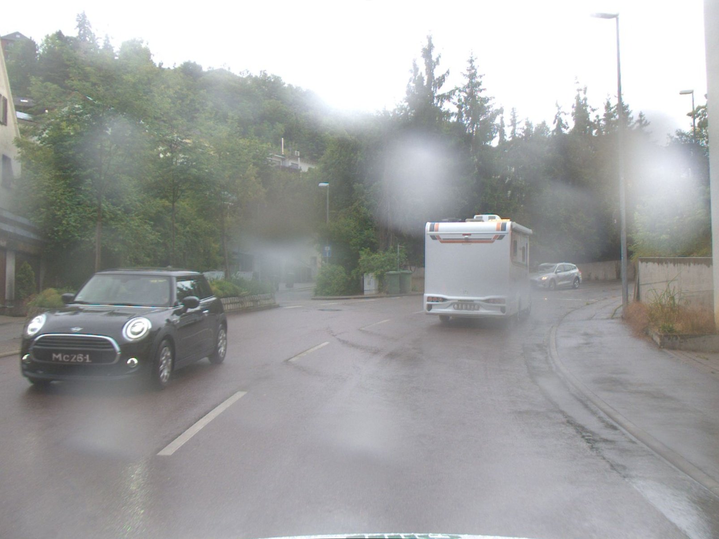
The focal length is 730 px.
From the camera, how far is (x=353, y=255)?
138 feet

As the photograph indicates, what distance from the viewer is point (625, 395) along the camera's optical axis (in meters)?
8.92

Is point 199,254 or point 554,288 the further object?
point 199,254

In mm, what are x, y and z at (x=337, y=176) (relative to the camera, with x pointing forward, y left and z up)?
(59202, 1767, 7269)

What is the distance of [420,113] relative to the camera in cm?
4007

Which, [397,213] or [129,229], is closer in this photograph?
[129,229]

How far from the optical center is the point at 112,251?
32377 millimetres

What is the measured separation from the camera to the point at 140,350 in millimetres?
8351

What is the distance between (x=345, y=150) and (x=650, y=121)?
24193 mm

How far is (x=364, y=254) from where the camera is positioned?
3682cm

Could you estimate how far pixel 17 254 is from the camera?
31.3 m

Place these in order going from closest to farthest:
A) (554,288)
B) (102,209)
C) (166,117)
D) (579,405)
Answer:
(579,405) < (166,117) < (102,209) < (554,288)

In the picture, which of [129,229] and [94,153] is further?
[129,229]

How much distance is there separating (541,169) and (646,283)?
3038cm

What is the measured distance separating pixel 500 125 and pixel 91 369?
125 ft

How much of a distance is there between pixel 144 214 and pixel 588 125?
32.2 meters

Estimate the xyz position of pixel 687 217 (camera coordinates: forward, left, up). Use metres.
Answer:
(17.71, -8.05, 1.22)

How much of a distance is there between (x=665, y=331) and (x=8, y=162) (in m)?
33.8

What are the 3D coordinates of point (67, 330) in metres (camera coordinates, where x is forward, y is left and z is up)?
(8.20, 3.29, -0.66)

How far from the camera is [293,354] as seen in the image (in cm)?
1265

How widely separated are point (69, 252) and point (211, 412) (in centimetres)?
3026

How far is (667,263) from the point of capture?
17.3 meters

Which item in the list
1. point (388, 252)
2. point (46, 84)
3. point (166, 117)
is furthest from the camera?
point (388, 252)
